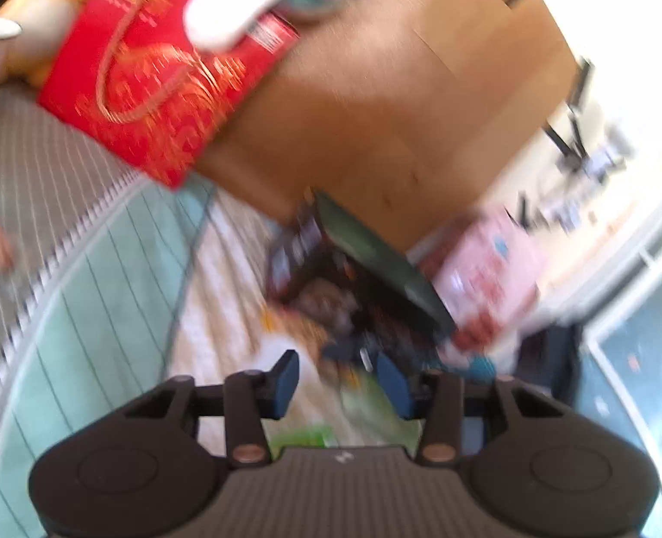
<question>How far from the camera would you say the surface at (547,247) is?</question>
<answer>Along the camera's viewing axis, the surface at (547,247) is 56.9 centimeters out.</answer>
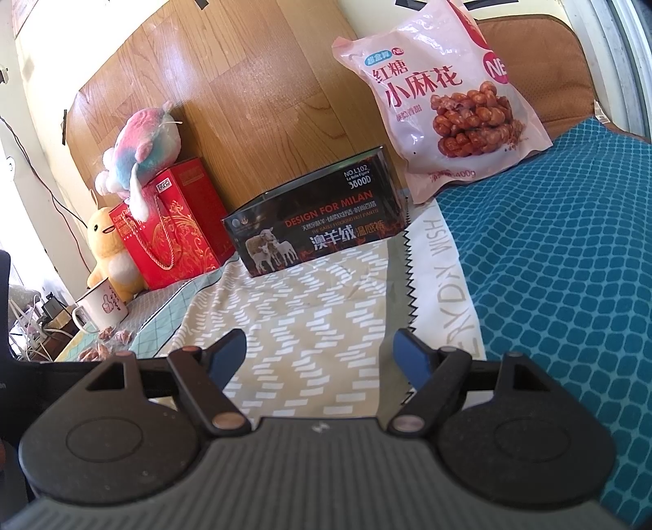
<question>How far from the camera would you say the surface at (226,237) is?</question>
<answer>Along the camera's viewing axis, the surface at (226,237) is 53.5 centimeters out.</answer>
